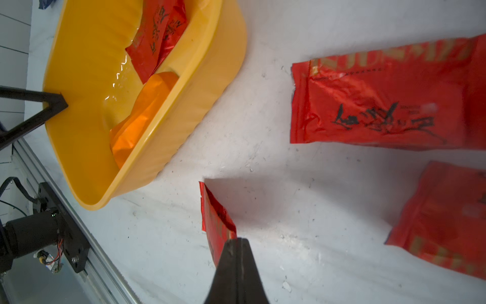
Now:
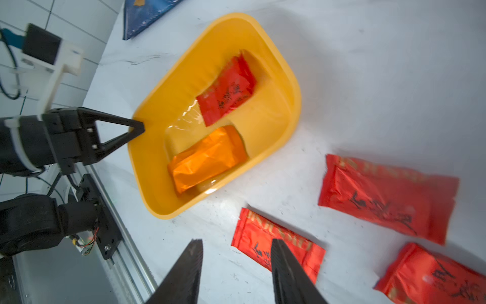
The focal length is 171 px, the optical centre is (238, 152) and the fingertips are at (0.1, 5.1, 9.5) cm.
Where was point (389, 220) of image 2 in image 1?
[398, 132]
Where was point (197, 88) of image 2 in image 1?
[122, 35]
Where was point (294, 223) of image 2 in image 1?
[267, 180]
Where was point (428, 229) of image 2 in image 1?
[464, 130]
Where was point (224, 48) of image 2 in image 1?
out of view
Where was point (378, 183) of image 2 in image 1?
[372, 79]
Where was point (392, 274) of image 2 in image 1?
[411, 217]
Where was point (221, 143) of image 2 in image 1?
[158, 96]
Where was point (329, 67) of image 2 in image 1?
out of view
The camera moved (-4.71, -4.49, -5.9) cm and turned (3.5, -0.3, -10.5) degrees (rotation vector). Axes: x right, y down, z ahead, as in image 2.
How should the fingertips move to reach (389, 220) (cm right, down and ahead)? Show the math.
Match in image 1: (398, 132)
Lens distortion: small, but non-square pixels can throw off triangulation
Depth by eye ≈ 15.3 cm
Right of the camera ≈ 13.7 cm
Down from the camera ≈ 5.7 cm
Offset = (right, down, depth) - fingertips = (13.7, 5.7, 15.3) - (0.1, 5.1, 9.5) = (13.6, 0.6, 5.8) cm
Is that point where the fingertips would close? no
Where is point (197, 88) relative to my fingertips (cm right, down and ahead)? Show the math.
Match in image 1: (122, 35)
Lens distortion: small
With the camera's turn undone = (122, 35) rotated by (-3.5, 0.3, 10.5) degrees = (149, 32)
Parallax in y = 32 - 88 = -56 px
Pixels from centre = 32 - 152 = -120 px
Depth = (focal length × move down - pixels from centre × move ahead) / parallax = (171 × (-4.49) - (-120) × (-5.9)) / (-56) = (-767.79 - 708) / (-56) = -1475.79 / (-56) = 26.4 cm
Right of the camera ≈ -6.4 cm
Down from the camera ≈ -9.2 cm
Offset = (right, down, depth) - fingertips = (-6.4, -9.2, 26.4) - (0.1, 5.1, 9.5) = (-6.5, -14.3, 16.9) cm
Is that point where the fingertips would close? no
